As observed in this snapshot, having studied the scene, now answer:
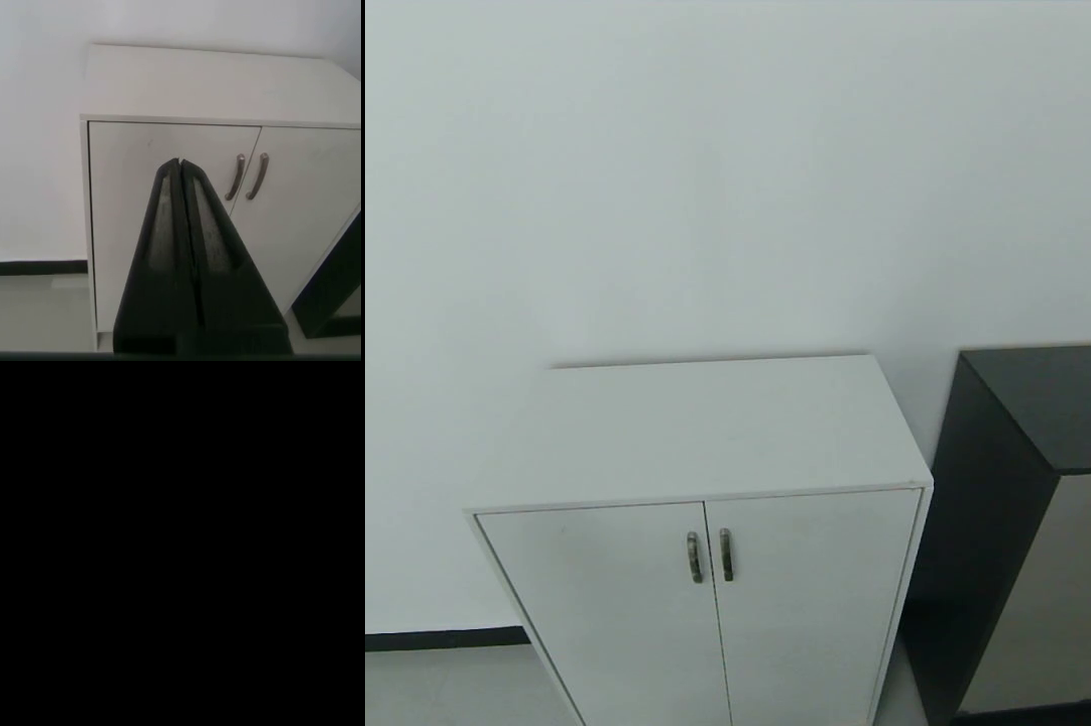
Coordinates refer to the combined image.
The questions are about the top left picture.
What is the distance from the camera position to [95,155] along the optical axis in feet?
1.50

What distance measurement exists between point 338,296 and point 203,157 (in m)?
0.71

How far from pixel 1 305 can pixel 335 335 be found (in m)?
1.13

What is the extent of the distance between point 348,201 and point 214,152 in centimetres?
32.2

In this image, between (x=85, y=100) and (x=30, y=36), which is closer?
(x=85, y=100)

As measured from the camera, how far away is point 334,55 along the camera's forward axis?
2.568 ft

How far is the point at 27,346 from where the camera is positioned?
34.67 inches

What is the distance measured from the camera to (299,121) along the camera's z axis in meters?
0.51

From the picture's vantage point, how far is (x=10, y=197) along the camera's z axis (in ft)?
2.84

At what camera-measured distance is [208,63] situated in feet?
2.10

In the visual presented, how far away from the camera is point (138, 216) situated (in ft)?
1.86

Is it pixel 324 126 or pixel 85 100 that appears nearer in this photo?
pixel 85 100

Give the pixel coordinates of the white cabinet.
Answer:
(235, 201)

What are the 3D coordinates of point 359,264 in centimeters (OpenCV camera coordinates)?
(45.9, 21.7, 88.2)

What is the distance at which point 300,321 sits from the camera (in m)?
1.14

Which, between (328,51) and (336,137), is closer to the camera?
(336,137)

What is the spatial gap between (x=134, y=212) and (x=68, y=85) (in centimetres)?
34.3

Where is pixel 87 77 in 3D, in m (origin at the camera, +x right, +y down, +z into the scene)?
(-0.149, -0.164, 0.515)
